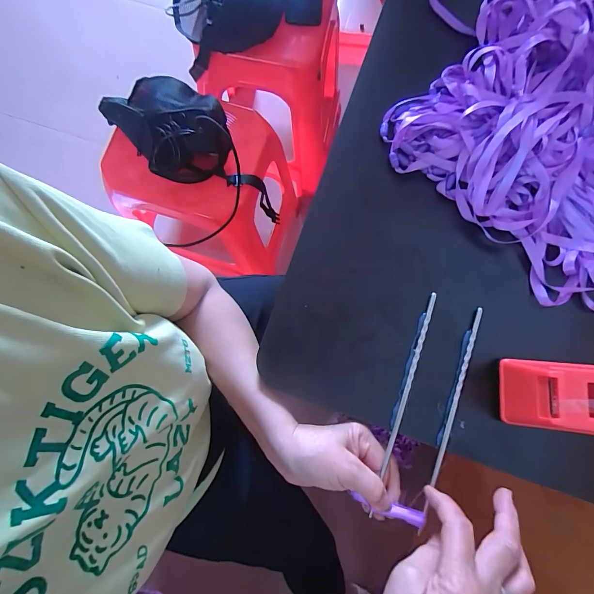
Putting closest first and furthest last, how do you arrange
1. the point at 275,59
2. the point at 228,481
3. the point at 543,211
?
the point at 543,211 → the point at 228,481 → the point at 275,59

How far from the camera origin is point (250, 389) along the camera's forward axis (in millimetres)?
340

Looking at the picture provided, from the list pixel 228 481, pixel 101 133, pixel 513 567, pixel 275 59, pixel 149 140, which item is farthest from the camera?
pixel 101 133

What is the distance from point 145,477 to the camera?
0.27m

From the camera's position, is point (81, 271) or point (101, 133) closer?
point (81, 271)

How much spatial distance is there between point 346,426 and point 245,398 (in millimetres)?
103

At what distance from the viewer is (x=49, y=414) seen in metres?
0.20

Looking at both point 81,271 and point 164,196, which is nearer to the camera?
point 81,271

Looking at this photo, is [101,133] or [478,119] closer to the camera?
[478,119]

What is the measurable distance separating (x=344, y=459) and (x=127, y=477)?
0.18m

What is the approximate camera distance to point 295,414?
33.6 cm

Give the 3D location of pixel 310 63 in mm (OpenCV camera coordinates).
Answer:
(29, -514, 741)

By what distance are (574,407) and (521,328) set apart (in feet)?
0.32

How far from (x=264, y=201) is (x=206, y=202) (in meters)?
0.18

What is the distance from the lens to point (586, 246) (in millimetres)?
345

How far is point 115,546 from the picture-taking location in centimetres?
23.9

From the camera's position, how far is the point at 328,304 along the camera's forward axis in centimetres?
34.8

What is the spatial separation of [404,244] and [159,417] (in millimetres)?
284

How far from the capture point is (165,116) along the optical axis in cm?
62.0

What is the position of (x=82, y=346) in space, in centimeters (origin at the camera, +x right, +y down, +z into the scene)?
(-13.2, 3.1, 20.8)

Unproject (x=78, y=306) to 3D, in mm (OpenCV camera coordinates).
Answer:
(-145, 7, 224)

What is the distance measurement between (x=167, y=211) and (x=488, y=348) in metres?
0.63

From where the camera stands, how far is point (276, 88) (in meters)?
0.82
